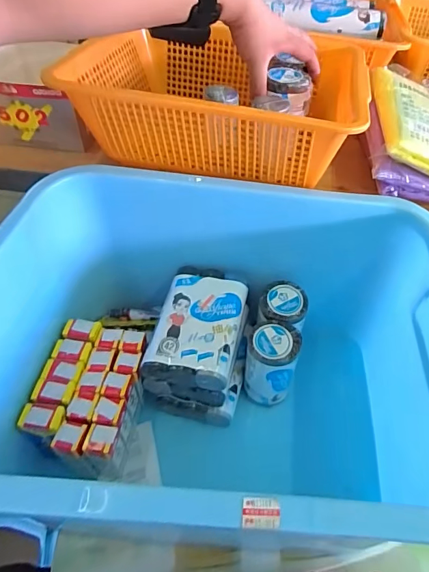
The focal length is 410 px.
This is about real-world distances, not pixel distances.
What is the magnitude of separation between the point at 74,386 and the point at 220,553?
24.4cm

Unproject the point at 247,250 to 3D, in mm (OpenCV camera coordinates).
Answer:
(52, -57, 560)

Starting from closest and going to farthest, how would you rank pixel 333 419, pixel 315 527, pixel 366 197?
pixel 315 527 < pixel 366 197 < pixel 333 419

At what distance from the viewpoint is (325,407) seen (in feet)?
1.992

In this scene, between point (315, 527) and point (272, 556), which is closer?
point (315, 527)

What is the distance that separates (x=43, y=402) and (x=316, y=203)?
36.8cm

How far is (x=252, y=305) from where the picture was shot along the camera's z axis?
23.27 inches

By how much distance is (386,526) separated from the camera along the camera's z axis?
26.9 centimetres

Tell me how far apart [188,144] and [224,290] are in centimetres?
19.1

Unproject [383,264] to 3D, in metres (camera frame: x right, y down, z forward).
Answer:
(0.226, -0.033, 0.506)

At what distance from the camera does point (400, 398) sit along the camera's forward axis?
0.471 meters

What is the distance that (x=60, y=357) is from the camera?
51.1cm

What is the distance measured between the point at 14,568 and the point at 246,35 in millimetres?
605

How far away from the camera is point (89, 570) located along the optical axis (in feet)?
1.646

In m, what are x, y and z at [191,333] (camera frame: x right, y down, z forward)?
(-0.020, 0.048, 0.507)

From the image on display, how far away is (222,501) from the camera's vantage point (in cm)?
28.2

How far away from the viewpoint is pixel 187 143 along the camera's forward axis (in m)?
0.482

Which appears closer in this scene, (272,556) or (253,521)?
(253,521)

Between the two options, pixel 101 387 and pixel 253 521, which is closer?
pixel 253 521

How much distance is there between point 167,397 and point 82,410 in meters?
0.102

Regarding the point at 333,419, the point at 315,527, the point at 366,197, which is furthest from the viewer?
the point at 333,419

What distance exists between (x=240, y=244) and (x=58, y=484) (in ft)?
1.113

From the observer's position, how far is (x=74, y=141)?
565 millimetres
